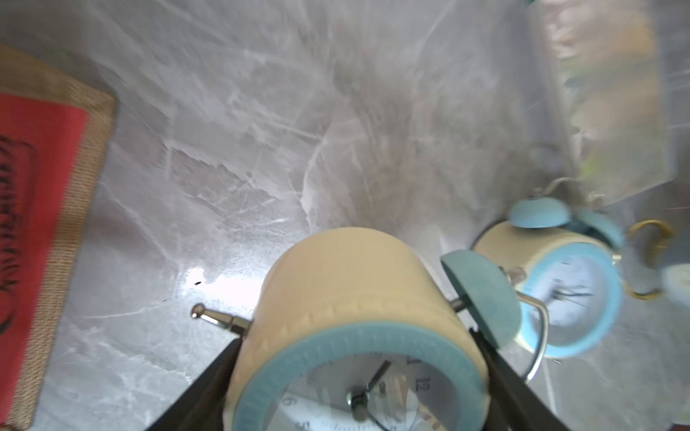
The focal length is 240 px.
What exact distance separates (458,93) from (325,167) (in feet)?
0.367

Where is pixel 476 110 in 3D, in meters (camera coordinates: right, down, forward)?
(0.102, -0.075, 0.185)

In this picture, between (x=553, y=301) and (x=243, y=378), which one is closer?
(x=243, y=378)

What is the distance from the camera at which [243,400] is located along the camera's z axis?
65mm

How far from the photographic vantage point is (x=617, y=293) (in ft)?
0.534

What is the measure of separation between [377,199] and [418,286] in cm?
11.6

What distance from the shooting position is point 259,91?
6.54 inches

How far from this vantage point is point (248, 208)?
0.587ft

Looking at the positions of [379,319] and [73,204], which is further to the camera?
[73,204]

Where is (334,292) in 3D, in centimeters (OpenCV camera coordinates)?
(-0.2, 2.1, 6.8)

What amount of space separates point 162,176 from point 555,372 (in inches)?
15.13

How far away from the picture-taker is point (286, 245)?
0.187 metres

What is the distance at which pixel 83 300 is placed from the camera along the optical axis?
0.177 metres

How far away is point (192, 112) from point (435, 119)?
173 mm

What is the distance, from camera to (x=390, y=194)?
189 mm

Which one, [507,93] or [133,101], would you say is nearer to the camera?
[133,101]

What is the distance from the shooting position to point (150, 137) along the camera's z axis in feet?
0.537
